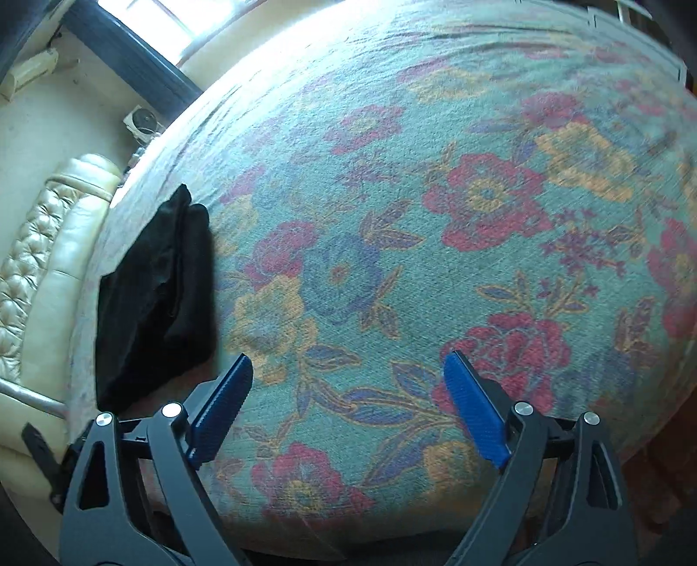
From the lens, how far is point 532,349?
9.6 centimetres

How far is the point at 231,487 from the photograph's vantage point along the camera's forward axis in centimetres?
13.1

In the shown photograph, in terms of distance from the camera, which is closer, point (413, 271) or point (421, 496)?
point (421, 496)

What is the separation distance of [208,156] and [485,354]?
1.535 feet

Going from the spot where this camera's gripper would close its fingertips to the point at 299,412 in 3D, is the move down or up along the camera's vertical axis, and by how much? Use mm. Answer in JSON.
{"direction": "down", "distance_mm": 37}

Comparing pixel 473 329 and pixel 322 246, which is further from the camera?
pixel 322 246

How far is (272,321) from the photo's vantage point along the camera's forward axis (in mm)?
167

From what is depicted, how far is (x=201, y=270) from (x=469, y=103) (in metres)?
0.261

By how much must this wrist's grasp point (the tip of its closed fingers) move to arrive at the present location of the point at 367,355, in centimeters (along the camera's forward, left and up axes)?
(0.2, -0.8, -0.1)

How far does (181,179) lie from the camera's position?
397mm

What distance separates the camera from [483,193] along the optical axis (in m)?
0.134

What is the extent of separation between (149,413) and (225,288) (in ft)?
0.596

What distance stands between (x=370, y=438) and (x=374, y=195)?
0.474 feet

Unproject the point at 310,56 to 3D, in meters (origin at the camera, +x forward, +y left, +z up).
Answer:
(0.376, 0.075, 0.440)

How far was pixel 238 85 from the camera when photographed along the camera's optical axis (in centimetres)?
55.8

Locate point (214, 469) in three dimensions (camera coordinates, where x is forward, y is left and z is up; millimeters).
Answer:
(143, 101, -140)

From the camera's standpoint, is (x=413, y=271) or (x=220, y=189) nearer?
(x=413, y=271)

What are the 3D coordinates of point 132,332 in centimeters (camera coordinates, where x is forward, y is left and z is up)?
(18.1, 19.9, -4.7)

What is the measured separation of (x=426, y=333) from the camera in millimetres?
122

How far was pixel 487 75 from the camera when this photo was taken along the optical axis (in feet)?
0.524

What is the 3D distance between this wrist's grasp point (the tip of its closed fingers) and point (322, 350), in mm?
21

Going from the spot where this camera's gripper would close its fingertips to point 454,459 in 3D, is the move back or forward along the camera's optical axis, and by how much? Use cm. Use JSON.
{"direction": "back", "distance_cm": 3.7}

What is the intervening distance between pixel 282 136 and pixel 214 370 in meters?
0.250

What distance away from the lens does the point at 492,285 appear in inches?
4.55

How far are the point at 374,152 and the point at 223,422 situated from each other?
19.5 cm

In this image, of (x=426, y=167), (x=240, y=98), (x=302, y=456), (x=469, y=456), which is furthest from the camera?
(x=240, y=98)

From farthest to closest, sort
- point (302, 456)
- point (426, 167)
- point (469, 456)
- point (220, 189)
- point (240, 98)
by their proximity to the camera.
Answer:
point (240, 98), point (220, 189), point (426, 167), point (302, 456), point (469, 456)
